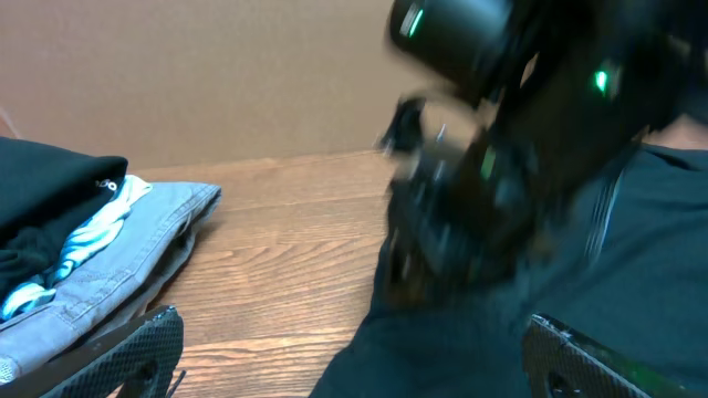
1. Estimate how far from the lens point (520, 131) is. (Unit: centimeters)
15.8 cm
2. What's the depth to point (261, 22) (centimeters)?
49.4 cm
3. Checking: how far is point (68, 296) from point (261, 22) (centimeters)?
40.4 cm
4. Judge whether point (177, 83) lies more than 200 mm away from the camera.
yes
